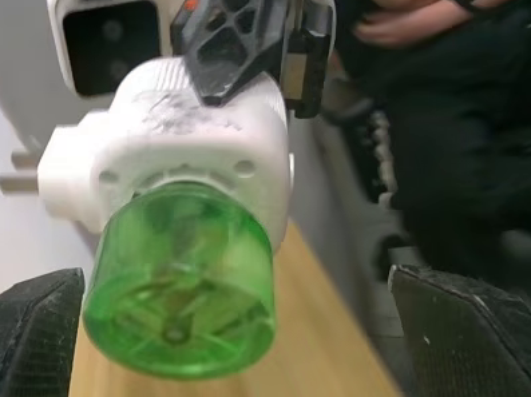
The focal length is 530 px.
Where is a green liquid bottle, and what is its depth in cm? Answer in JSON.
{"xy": [178, 302], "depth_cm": 9.9}
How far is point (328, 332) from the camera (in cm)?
42.2
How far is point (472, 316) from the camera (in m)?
0.07
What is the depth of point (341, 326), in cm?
42.0
